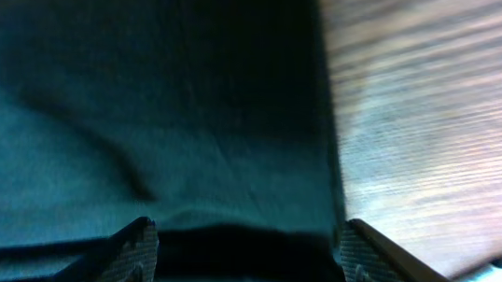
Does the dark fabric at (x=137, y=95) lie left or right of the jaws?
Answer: left
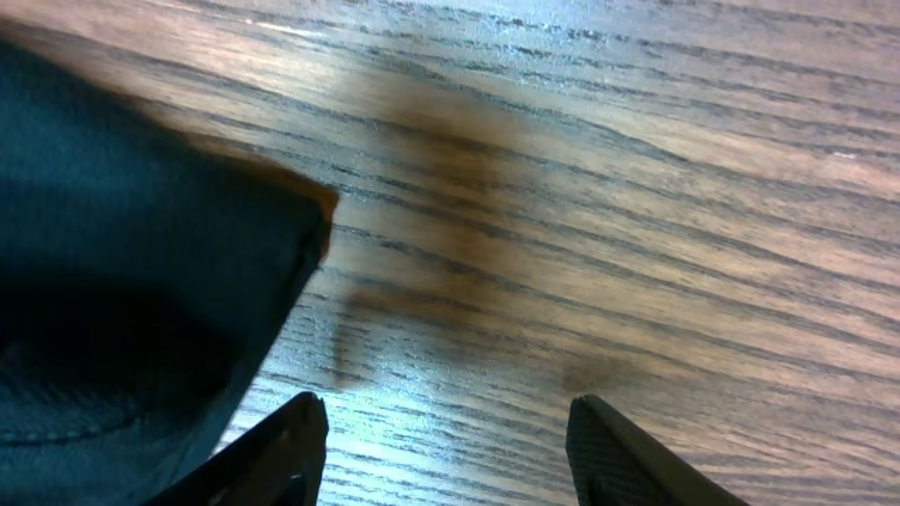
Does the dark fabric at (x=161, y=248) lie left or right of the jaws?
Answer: left
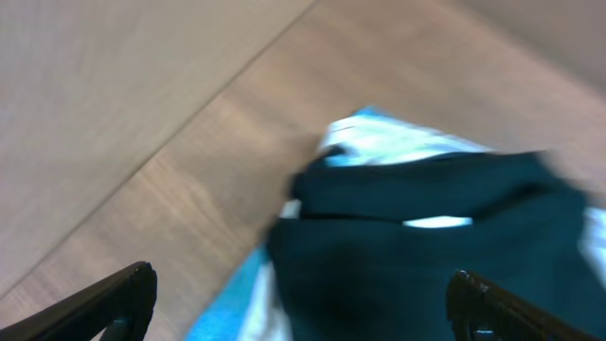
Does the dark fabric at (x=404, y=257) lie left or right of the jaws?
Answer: right
